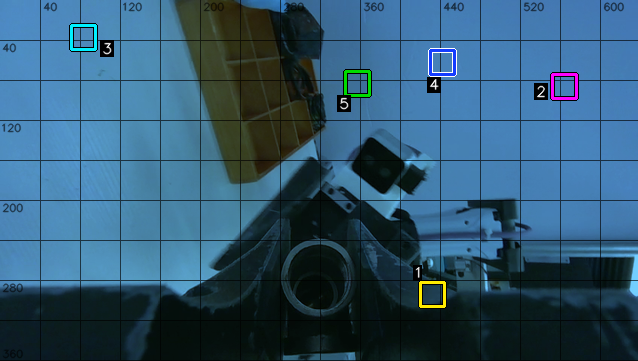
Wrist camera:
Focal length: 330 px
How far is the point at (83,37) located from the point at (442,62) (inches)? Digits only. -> 27.2
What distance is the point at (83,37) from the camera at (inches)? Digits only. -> 12.2
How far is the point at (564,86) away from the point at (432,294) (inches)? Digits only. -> 33.7
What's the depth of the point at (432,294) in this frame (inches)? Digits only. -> 2.5
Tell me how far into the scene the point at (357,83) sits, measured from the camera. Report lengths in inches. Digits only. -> 32.6
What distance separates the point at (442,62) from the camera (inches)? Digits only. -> 29.7
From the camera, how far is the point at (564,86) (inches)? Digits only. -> 28.0
